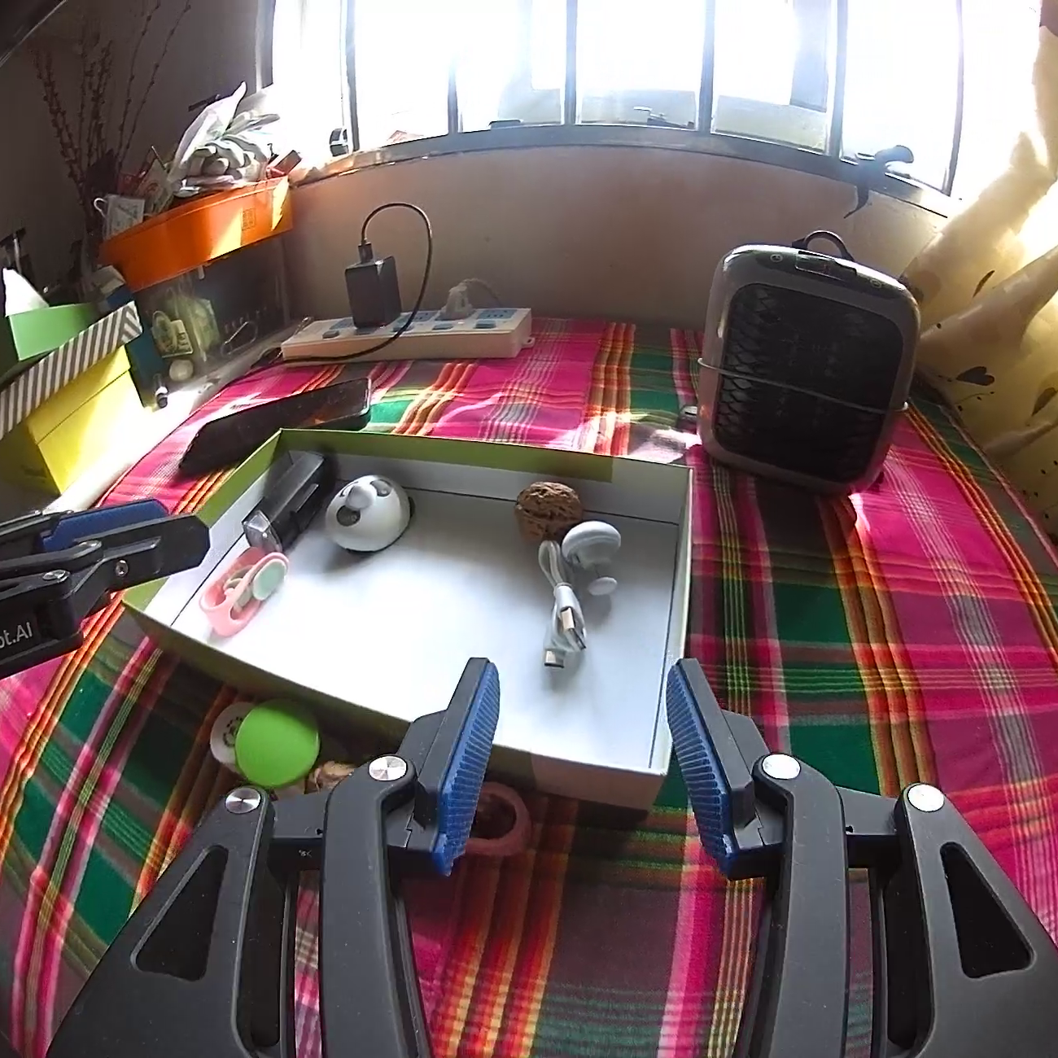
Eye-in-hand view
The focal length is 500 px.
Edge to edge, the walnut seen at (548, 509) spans 1.2 inches.
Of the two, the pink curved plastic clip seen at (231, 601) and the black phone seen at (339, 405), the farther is the black phone.
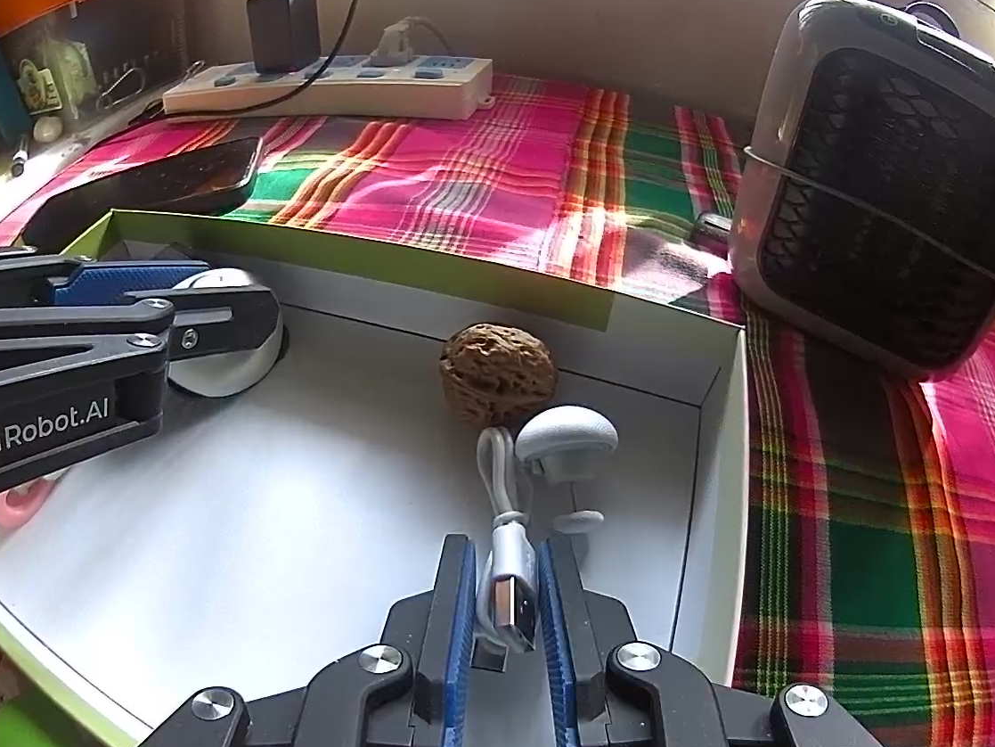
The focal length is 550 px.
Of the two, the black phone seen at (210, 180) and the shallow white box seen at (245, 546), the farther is the black phone.
